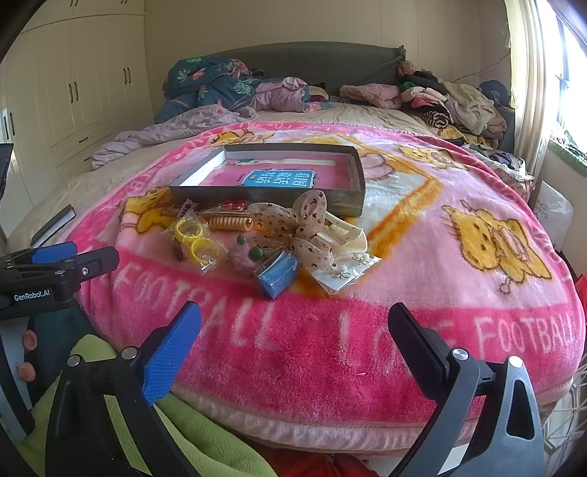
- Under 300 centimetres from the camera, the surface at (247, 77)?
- Yes.
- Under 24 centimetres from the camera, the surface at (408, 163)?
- No.
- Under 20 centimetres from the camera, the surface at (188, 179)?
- No.
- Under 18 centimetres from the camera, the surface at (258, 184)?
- No.
